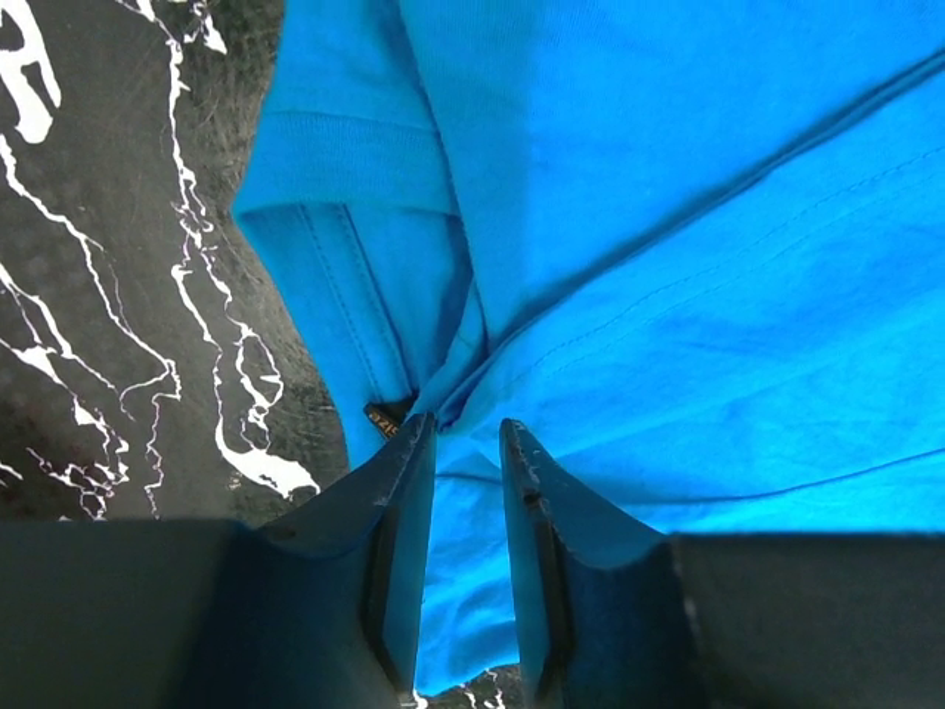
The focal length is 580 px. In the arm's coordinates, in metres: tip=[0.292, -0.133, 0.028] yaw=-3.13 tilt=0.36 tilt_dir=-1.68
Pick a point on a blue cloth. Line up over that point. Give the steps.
Blue cloth: at (617, 225)
Spot straight below the gripper: (466, 424)
Gap right in the picture: about 0.035 m
Gap up in the picture: about 0.053 m
Picture right, in the arm's axes = (cos(yaw), sin(yaw)) = (cos(-3.13), sin(-3.13)) = (-1.000, -0.012)
Picture up, in the arm's axes = (-sin(yaw), cos(yaw)) = (0.012, -1.000)
Move = gap right * picture right + gap up * picture up = 0.035 * (-1.000, -0.012) + 0.053 * (0.012, -1.000) = (-0.034, -0.053) m
Goal = tip + move = (0.292, -0.133) + (-0.034, -0.053) = (0.258, -0.186) m
Distance to move = sqrt((-0.034)^2 + (-0.053)^2) = 0.063 m
Lined up before moving (within 0.02 m)? 0.063 >= 0.02, so no
